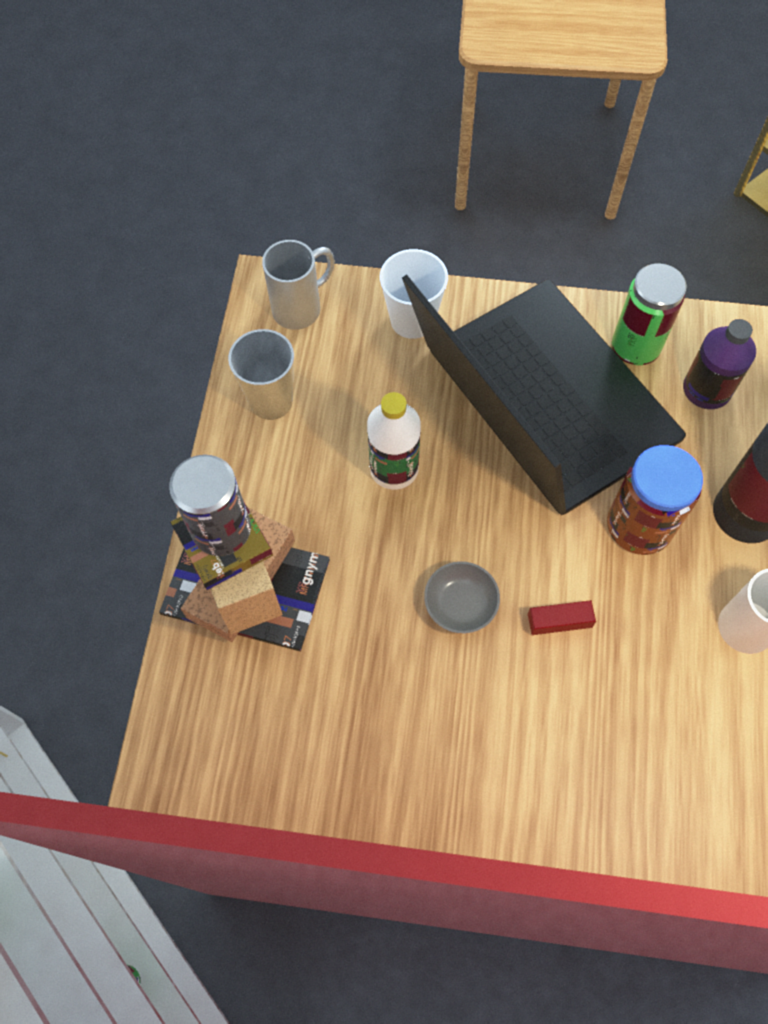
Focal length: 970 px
what is distance of the laptop @ (x=550, y=391) to the camera
(Unit: metres)
Roughly 1.33 metres.
If I'm looking through this camera, how far away is pixel (x=728, y=169) in metres?
Looks like 2.52 metres.
Give the depth of pixel (x=427, y=331) relative to the camera. (Unit: metres)
It's 1.28 metres away.
Okay, the can @ (x=210, y=504) versus the bottle @ (x=720, y=365): which one's closer to the camera?
The can is closest.
Compute the depth of pixel (x=307, y=275) in camera coordinates. (Unit: metres)
1.30 metres or so.
